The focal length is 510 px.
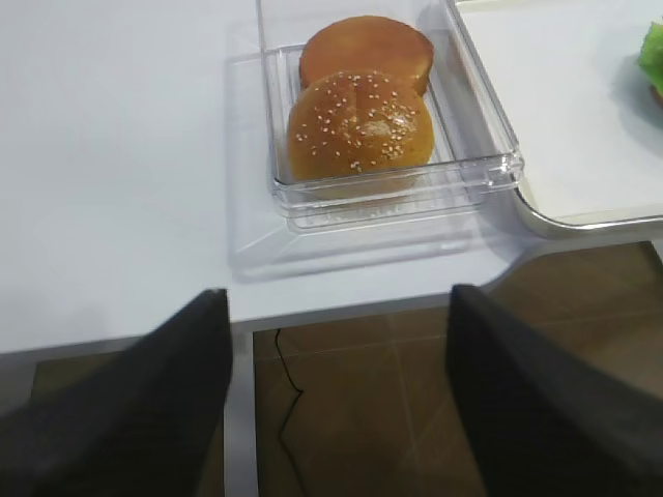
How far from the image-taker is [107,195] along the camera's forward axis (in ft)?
1.109

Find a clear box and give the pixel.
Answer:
(487, 171)

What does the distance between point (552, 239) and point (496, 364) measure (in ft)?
0.733

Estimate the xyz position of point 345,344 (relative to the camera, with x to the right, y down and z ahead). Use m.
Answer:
(0.028, 0.258, 1.097)

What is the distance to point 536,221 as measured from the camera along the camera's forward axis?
0.284m

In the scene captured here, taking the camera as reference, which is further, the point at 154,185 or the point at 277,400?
the point at 277,400

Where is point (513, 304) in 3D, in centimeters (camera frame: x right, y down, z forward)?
(40.3, 17.9, 113.9)

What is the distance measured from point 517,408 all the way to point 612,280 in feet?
4.064

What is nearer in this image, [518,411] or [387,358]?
[518,411]

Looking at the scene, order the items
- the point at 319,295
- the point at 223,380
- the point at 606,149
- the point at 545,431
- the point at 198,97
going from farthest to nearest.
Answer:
1. the point at 198,97
2. the point at 606,149
3. the point at 319,295
4. the point at 223,380
5. the point at 545,431

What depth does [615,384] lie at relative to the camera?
0.249ft

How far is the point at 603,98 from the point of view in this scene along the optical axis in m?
0.359

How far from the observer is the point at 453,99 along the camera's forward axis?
1.194ft

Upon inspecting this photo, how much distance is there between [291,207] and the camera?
0.883ft

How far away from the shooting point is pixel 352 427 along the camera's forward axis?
3.291 ft

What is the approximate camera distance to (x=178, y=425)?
0.088m

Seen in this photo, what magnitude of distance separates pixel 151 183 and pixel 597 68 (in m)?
0.329

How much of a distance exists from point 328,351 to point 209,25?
0.796 meters
